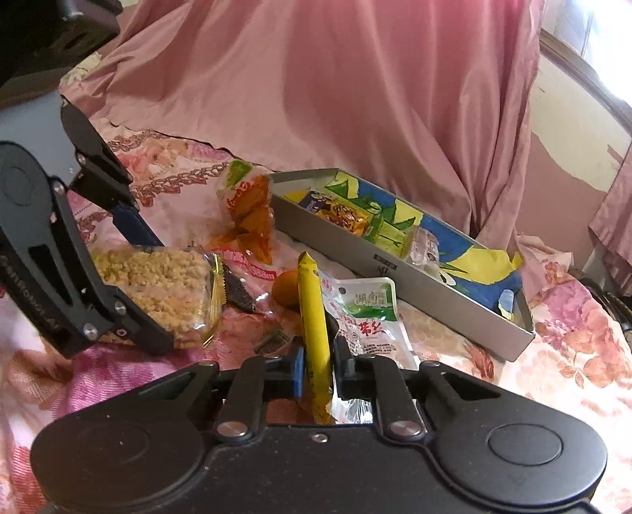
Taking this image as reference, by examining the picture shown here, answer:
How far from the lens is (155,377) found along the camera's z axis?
0.452 ft

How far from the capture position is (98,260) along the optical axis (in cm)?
15.9

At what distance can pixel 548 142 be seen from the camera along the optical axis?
47.3cm

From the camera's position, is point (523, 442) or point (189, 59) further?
point (189, 59)

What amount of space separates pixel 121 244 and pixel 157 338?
0.289ft

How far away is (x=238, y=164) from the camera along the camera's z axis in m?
0.249

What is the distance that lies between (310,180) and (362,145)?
0.122 meters

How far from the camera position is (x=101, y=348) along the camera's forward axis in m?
0.132

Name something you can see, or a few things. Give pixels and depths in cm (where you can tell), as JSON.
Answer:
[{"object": "orange snack bag", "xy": [249, 214], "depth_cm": 26.3}, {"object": "long snack bar", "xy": [314, 312], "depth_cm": 13.8}, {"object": "green-and-white pouch", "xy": [363, 312], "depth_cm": 23.8}, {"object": "small orange fruit", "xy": [287, 289], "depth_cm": 21.6}, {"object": "floral bedspread", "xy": [573, 380]}]

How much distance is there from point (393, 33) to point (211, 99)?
406 mm

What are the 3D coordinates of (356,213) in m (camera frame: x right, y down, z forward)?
(0.049, -0.077, 0.377)

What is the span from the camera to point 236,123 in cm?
54.3

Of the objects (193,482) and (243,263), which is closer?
(193,482)

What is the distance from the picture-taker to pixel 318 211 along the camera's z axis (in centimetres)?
36.5

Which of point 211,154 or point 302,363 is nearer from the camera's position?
point 302,363

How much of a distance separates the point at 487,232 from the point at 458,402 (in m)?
0.472

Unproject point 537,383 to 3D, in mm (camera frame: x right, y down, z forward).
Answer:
(228, 115, 229)

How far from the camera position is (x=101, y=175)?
0.131 m
